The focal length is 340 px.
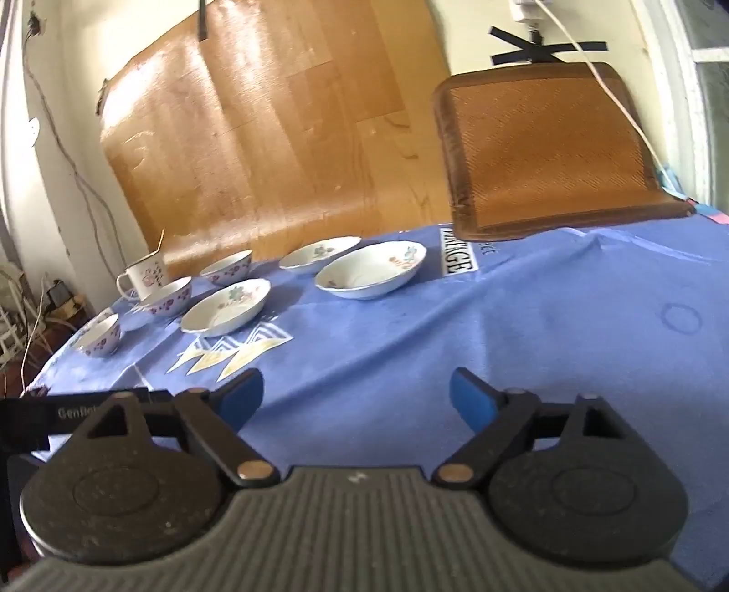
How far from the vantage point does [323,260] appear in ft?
1.359

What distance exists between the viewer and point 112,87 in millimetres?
533

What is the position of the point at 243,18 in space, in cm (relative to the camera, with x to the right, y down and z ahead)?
(-20.0, -49.0, 43.8)

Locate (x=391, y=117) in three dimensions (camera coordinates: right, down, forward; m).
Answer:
(0.060, -0.289, 0.509)

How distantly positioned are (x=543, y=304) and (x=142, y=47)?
0.842m

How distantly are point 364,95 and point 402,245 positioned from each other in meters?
0.307

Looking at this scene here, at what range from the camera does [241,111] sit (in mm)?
545

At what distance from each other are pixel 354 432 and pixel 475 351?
0.088 m

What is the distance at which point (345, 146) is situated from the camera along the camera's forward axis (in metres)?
0.551

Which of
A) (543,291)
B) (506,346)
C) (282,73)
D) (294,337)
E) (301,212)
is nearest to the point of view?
(506,346)

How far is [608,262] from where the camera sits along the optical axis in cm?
21.0

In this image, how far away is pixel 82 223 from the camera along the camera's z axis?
26.05 inches

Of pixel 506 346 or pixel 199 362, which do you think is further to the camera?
pixel 199 362

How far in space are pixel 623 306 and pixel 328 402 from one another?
20.6cm

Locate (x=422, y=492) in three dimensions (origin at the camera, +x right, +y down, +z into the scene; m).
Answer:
(0.012, 0.034, 0.050)

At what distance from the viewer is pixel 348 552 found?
0.038 meters

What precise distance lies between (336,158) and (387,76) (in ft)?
0.562

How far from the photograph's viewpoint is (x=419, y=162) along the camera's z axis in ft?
1.764

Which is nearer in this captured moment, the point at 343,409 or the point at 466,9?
the point at 343,409

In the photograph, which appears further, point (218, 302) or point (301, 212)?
point (301, 212)

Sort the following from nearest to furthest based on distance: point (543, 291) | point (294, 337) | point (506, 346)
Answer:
point (506, 346) < point (543, 291) < point (294, 337)

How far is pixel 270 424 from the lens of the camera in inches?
8.18

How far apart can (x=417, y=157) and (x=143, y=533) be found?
22.89 inches
